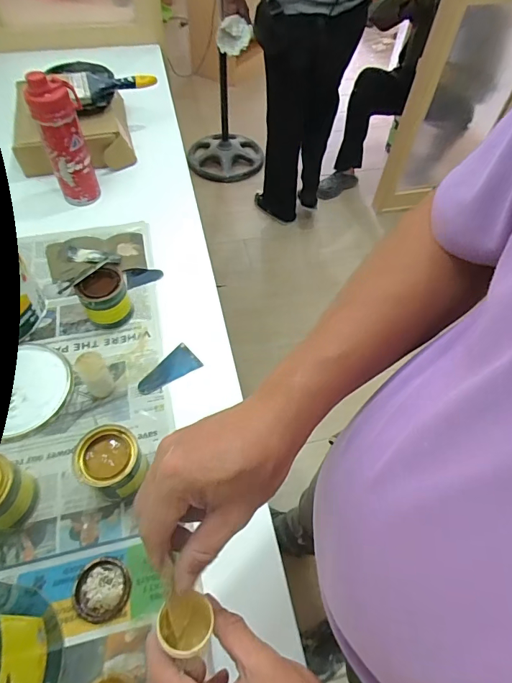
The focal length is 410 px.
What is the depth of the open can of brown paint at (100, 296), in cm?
63.2
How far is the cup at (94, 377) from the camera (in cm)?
57.3
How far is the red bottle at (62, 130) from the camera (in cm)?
72.3
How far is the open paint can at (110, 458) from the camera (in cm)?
49.9
